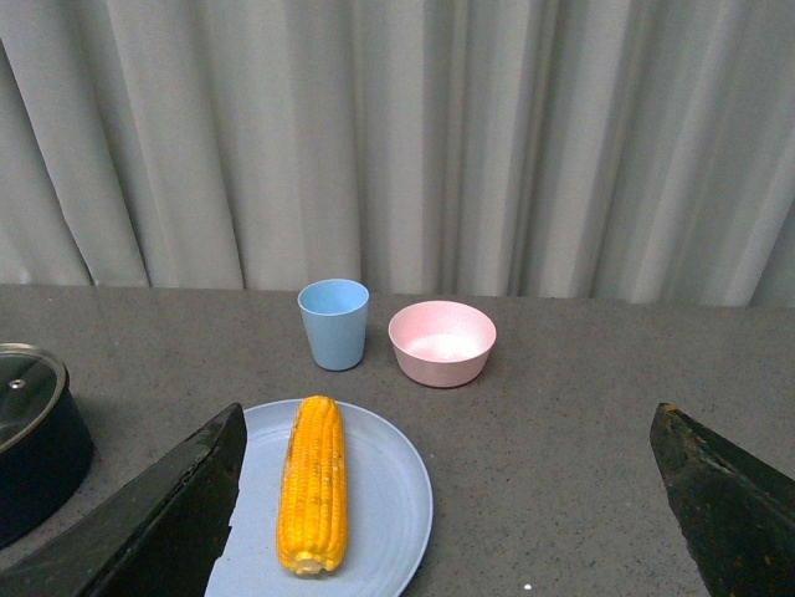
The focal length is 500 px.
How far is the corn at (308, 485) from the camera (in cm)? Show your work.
Physical span ≈ 4.8 cm
Endpoints: (282, 485), (345, 485)
Span in the image = 345 - 282 = 63 px
Depth = focal length * physical span / span in the image = 500 * 4.8 / 63 = 38.1 cm
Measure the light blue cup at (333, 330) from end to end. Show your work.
Physical span ≈ 10.6 cm
Endpoints: (333, 279), (333, 370)
Span in the image = 370 - 279 = 91 px
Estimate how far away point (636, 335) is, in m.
0.623
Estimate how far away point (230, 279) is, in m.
0.722
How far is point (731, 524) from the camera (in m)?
0.078
